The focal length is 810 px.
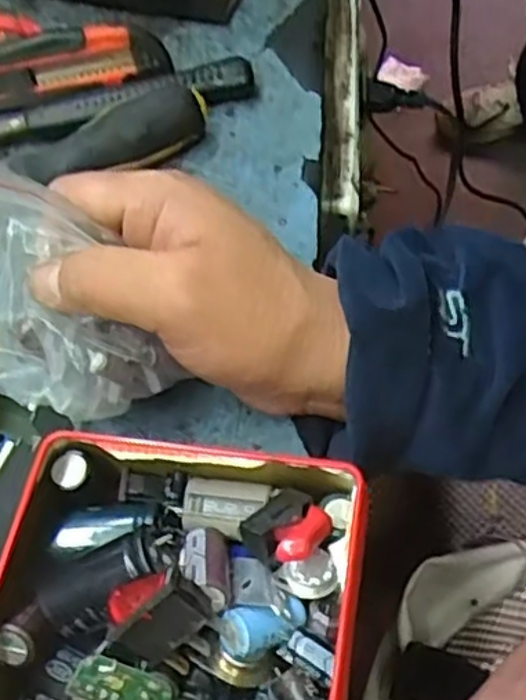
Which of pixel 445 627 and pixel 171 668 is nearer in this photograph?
pixel 171 668

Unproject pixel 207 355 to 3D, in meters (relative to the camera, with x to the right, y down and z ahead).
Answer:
(-0.021, 0.002, 0.308)

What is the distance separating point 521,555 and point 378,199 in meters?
1.171

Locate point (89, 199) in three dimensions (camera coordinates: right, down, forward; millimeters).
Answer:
(-66, -57, 323)

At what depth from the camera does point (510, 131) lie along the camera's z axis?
1581 mm

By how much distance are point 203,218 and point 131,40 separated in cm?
21.3

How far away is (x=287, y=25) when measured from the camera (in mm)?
523

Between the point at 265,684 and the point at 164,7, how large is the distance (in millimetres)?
425

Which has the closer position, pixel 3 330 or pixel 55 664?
pixel 55 664

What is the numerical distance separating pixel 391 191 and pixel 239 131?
112.4 centimetres

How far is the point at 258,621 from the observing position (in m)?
0.258

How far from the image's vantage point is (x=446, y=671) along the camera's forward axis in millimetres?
391

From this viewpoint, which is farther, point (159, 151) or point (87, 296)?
point (159, 151)

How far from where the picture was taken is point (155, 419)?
37.1 centimetres

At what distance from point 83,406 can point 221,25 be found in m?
0.299

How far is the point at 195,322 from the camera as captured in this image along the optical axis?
0.297m

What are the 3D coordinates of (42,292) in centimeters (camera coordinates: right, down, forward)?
(-8.4, -2.1, 31.6)

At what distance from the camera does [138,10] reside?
0.539 meters

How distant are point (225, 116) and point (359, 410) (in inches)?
9.39

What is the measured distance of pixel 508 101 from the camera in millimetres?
1569

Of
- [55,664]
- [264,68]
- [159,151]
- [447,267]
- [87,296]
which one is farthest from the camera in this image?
[264,68]

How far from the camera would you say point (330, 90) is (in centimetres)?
53.0

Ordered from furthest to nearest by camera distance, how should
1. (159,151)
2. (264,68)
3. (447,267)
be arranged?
1. (264,68)
2. (159,151)
3. (447,267)
